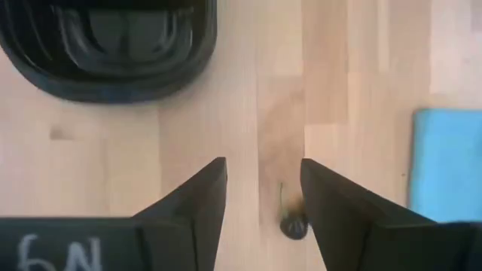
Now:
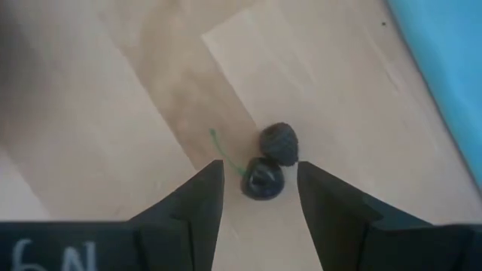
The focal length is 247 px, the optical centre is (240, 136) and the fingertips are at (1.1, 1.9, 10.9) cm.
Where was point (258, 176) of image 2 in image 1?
[295, 225]
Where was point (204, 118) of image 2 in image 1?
[280, 173]
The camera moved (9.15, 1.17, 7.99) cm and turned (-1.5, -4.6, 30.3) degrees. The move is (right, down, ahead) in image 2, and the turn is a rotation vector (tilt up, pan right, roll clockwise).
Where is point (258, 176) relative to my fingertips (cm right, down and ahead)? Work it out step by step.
Same point in image 1: (295, 225)
Lens distortion: small
Without the rotation = (295, 225) rotated by (1.5, 4.6, -30.3) degrees = (352, 175)
Shift in x = 352 - 258 = 94 px
Pixels from centre = 352 - 240 = 112 px
Depth = (focal length * move right - pixels from centre * move ahead) / shift = (247 * 9.15 - 112 * 7.99) / 94 = (2260.05 - 894.88) / 94 = 1365.17 / 94 = 14.5 cm
Right of the camera = (x - centre x) * depth / focal length = (258 - 240) * 14.5 / 247 = 1.1 cm
Down from the camera = (y - centre y) * depth / focal length = (176 - 136) * 14.5 / 247 = 2.3 cm
Offset = (right, down, depth) - fingertips = (1.1, 2.3, 14.5) - (1.1, 1.9, 10.9) = (0.0, 0.4, 3.6) cm
Would the fingertips close on that exact spot? no
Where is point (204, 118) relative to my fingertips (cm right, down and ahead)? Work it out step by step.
Same point in image 1: (280, 173)
Lens distortion: small
Without the rotation = (280, 173) rotated by (1.5, 4.6, -30.3) degrees = (311, 137)
Shift in x = 311 - 204 = 107 px
Pixels from centre = 311 - 240 = 71 px
Depth = (focal length * move right - pixels from centre * move ahead) / shift = (247 * 9.15 - 71 * 7.99) / 107 = (2260.05 - 567.29) / 107 = 1692.76 / 107 = 15.8 cm
Right of the camera = (x - centre x) * depth / focal length = (204 - 240) * 15.8 / 247 = -2.3 cm
Down from the camera = (y - centre y) * depth / focal length = (118 - 136) * 15.8 / 247 = -1.2 cm
Offset = (right, down, depth) - fingertips = (-2.3, -1.2, 15.8) - (1.1, 1.9, 10.9) = (-3.4, -3.1, 4.9) cm
Would the fingertips close on that exact spot? no
